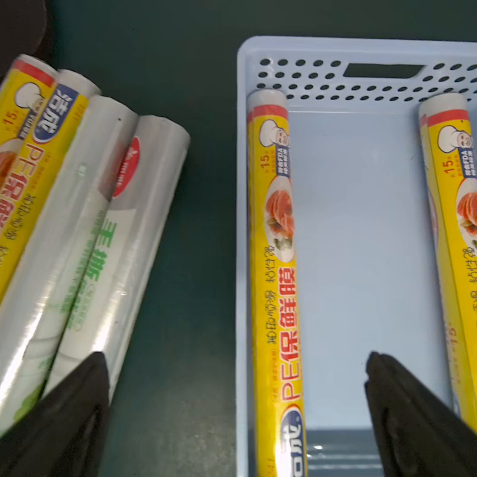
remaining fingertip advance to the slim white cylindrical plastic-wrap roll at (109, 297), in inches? 4.3 inches from the fingertips.
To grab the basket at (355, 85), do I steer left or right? Right.
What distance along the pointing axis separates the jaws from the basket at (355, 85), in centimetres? 23.1 centimetres forward.
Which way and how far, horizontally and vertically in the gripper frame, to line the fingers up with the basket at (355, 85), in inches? The sideways and vertical offset from the gripper's axis to the basket at (355, 85) is 4.2 inches to the right and 1.9 inches up.
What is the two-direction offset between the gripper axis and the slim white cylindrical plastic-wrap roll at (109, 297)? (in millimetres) It's 98 millimetres to the left and 75 millimetres down in the gripper's frame.
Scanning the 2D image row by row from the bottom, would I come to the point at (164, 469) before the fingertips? Yes.
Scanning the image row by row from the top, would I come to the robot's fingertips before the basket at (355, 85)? No.
